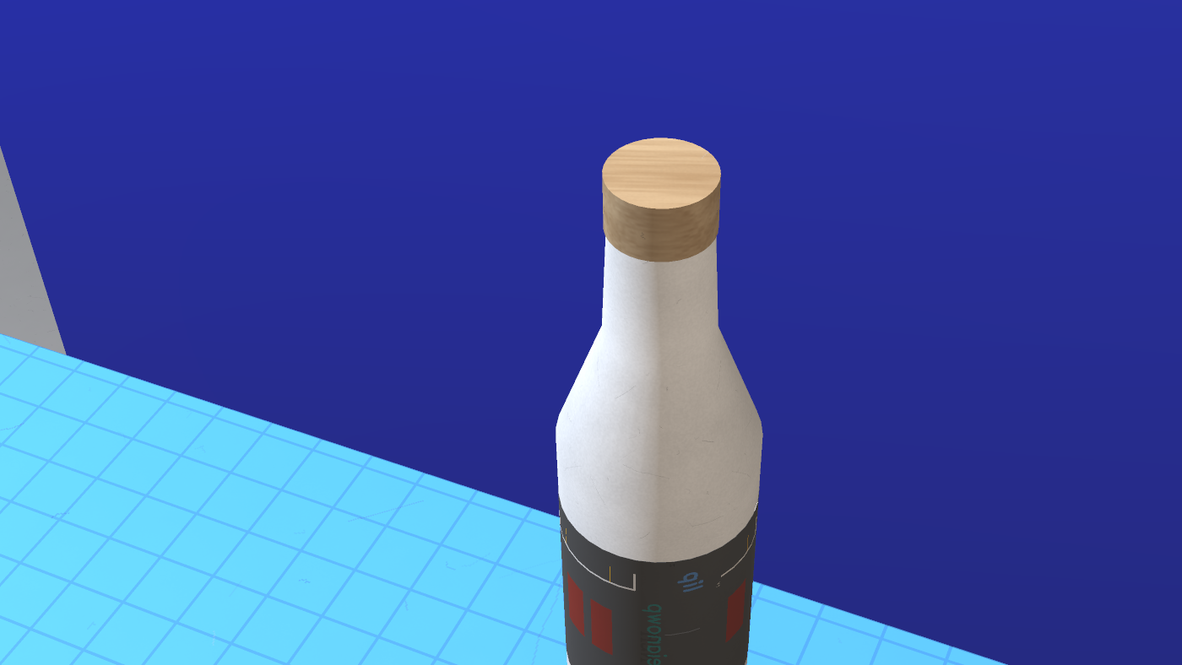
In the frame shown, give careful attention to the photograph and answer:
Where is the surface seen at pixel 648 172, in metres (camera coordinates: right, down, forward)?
(0.015, -0.040, 0.419)

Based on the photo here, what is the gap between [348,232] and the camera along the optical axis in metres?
1.122

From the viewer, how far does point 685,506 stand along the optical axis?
46.0 centimetres

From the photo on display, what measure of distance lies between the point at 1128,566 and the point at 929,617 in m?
0.154

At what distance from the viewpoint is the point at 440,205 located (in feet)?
3.504

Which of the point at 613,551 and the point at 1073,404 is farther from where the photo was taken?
the point at 1073,404

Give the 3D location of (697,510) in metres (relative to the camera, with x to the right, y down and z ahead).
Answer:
(0.030, 0.050, 0.462)

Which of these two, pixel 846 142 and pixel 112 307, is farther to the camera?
pixel 112 307

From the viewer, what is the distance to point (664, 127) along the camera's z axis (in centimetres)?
95.0

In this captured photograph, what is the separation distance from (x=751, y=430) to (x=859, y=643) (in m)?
0.158

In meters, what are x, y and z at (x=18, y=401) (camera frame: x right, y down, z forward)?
(-0.240, 0.029, 0.696)

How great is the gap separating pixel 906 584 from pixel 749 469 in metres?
0.674

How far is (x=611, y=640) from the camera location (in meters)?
0.505

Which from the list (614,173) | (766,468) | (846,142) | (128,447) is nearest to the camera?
(614,173)

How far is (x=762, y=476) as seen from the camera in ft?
3.613

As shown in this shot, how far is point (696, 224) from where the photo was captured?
1.361 feet

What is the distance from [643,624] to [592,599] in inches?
0.68

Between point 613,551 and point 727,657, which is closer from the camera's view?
point 613,551

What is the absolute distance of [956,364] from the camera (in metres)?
0.969

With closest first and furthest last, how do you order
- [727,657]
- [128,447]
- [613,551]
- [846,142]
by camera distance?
[613,551] → [727,657] → [128,447] → [846,142]

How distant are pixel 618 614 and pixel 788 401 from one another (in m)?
0.566

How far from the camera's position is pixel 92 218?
1.234 m

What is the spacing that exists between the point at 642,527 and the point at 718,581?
3.7cm
